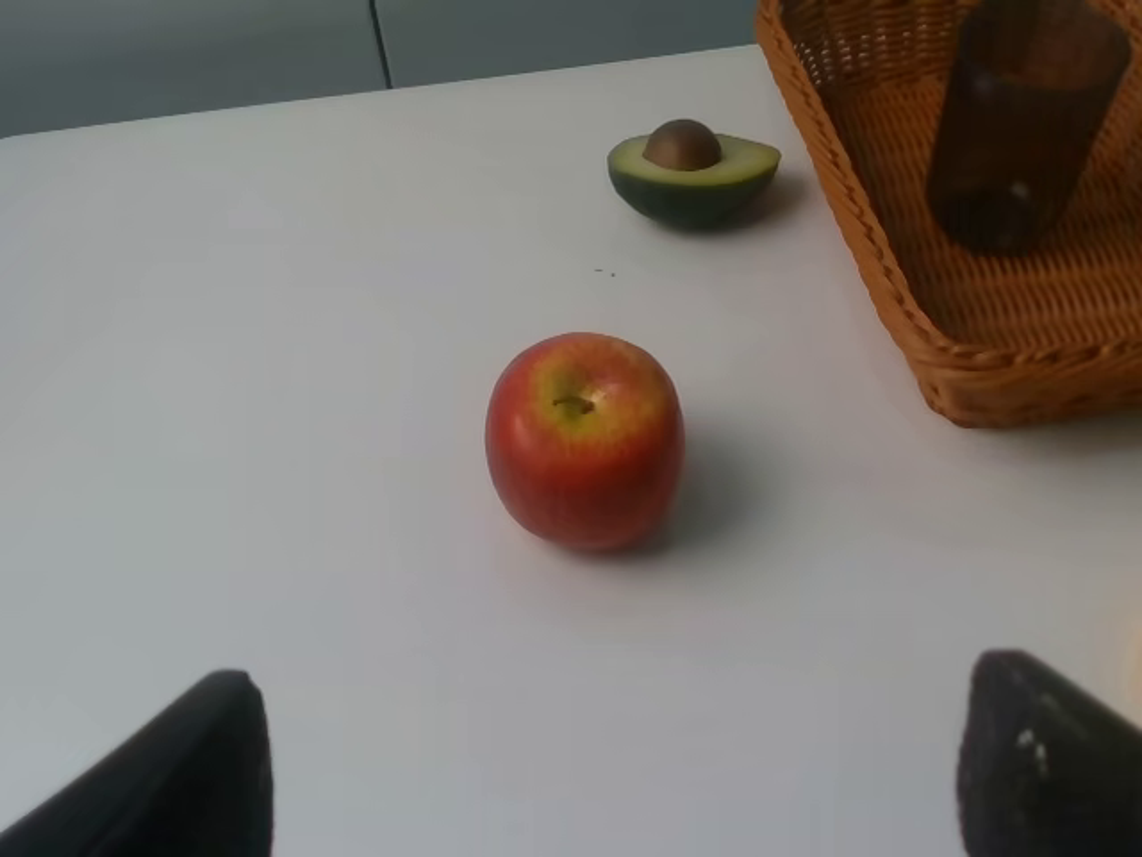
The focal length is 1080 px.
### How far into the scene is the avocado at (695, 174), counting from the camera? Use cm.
52.7 cm

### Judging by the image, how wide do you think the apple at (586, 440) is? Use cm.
7.5 cm

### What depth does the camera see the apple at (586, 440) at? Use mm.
390 mm

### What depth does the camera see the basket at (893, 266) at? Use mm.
437 mm

